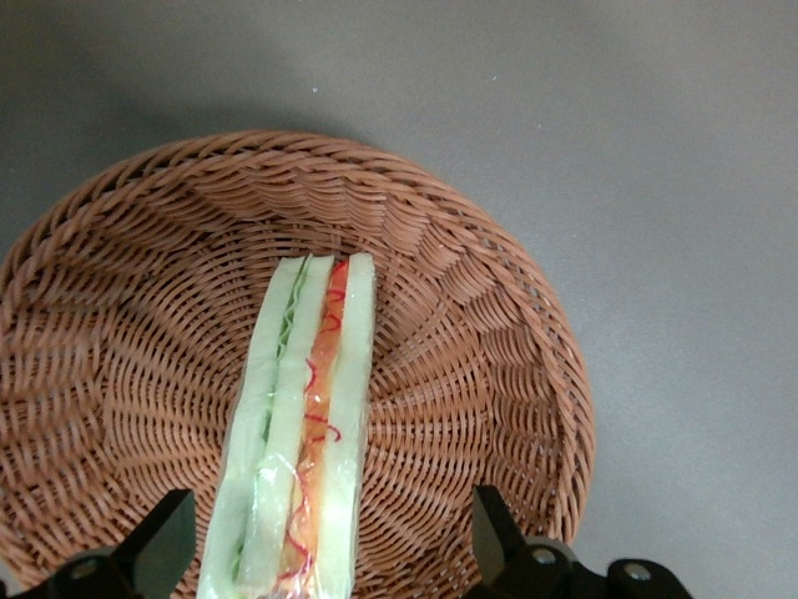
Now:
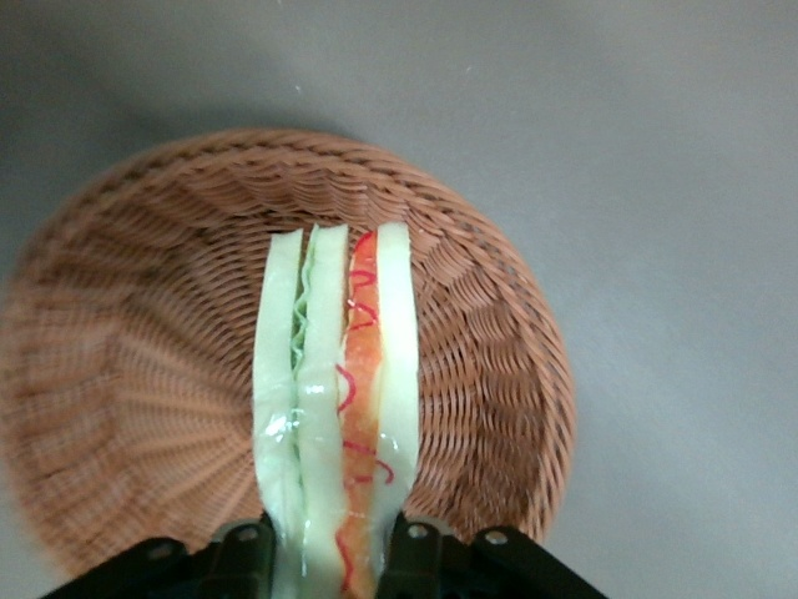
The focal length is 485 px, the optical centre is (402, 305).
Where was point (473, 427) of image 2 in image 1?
[482, 454]
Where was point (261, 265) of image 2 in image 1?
[266, 275]
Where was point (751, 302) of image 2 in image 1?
[777, 334]
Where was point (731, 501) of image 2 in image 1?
[747, 540]
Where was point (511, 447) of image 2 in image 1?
[524, 479]
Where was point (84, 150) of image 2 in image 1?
[85, 144]
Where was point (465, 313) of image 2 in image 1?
[480, 334]
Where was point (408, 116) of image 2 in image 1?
[429, 125]
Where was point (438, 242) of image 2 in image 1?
[458, 259]
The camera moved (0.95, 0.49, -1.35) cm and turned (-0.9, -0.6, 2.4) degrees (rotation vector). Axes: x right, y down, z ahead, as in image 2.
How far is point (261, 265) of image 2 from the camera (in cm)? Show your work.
Same point in image 1: (266, 275)
Lens distortion: small
With the camera's turn undone = (266, 275) rotated by (0.9, 0.6, -2.4) degrees = (270, 273)
Disparity in x = 270 − 261 = 9 px, too small to triangulate
Estimated depth ≈ 26.1 cm
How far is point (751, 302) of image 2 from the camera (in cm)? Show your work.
Same point in image 1: (777, 334)
Lens distortion: small
With the camera's turn undone = (777, 334) rotated by (0.9, 0.6, -2.4) degrees = (786, 311)
Disparity in x = 786 − 751 = 35 px
Pixels from centre = 786 − 402 = 384 px
Depth = (focal length × move right − pixels from centre × move ahead) / disparity = (485 × 0.95 − 384 × (-1.35)) / 35 = (460.75 − (-518.4)) / 35 = 979.15 / 35 = 28.0 cm
